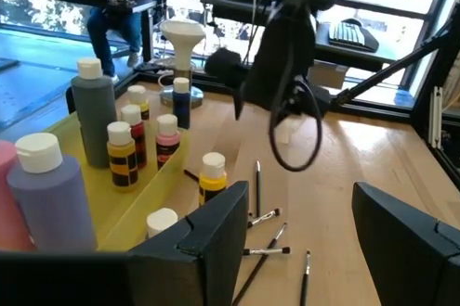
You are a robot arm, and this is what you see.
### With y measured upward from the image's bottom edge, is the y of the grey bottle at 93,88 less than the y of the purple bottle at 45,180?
No

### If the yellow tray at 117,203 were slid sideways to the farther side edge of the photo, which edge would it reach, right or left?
Right

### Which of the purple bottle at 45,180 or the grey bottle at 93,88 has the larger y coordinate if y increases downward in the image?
The purple bottle

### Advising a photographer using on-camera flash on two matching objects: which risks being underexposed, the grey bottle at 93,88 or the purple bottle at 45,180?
The grey bottle

